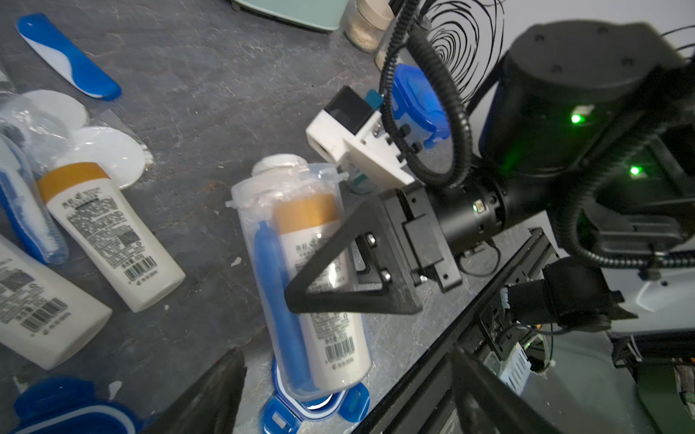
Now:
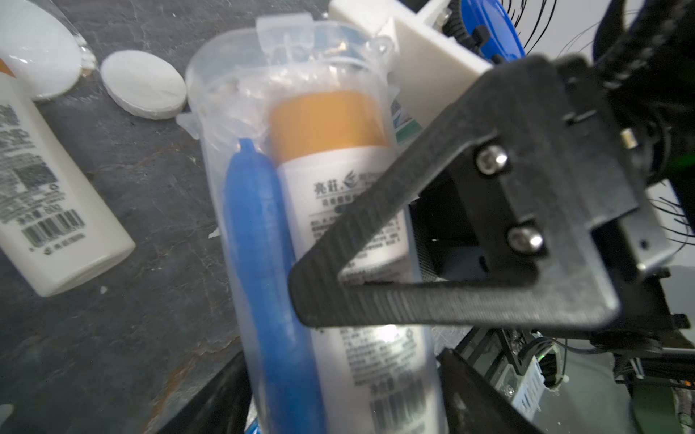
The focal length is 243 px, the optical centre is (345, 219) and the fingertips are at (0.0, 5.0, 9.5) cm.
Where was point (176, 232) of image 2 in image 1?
[209, 264]
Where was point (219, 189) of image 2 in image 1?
[252, 245]
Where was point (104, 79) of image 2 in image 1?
[157, 168]
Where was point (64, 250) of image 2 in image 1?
[147, 281]
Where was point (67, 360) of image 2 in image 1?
[149, 353]
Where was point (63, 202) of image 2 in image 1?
[144, 252]
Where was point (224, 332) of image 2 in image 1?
[246, 332]
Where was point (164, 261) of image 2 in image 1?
[203, 285]
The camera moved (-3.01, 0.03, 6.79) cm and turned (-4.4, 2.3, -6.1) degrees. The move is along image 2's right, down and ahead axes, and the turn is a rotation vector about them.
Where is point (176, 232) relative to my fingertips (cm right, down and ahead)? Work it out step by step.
Match in image 1: (209, 264)
Lens distortion: small
Without the rotation = (209, 264) rotated by (4.4, -2.3, 6.1) degrees = (194, 230)
Disparity in x = 194 - 176 = 18 px
Pixels from centre = 194 - 345 = -151 px
Depth = (focal length * move right - pixels from centre * move ahead) / disparity = (243 * (-3.01) - (-151) * 6.79) / 18 = (-731.43 - (-1025.29)) / 18 = 293.86 / 18 = 16.3 cm
Right of the camera = (x - centre x) * depth / focal length = (176 - 345) * 16.3 / 243 = -11.3 cm
Down from the camera = (y - centre y) * depth / focal length = (232 - 219) * 16.3 / 243 = 0.9 cm
Offset = (right, down, depth) - fingertips = (-11.3, 0.9, 16.3) - (0.0, 5.0, 9.5) = (-11.3, -4.1, 6.8) cm
Is that point where the fingertips would close? no
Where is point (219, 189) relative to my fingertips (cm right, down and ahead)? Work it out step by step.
Match in image 1: (252, 245)
Lens distortion: small, but non-square pixels can throw off triangulation
Depth ~ 7.9 cm
Right of the camera = (x - centre x) * depth / focal length = (219 - 345) * 7.9 / 243 = -4.1 cm
Down from the camera = (y - centre y) * depth / focal length = (189 - 219) * 7.9 / 243 = -1.0 cm
Offset = (right, down, depth) - fingertips = (-4.1, -1.0, 7.9) - (0.0, 5.0, 9.5) = (-4.1, -6.0, -1.6) cm
Is that point where the fingertips would close? no
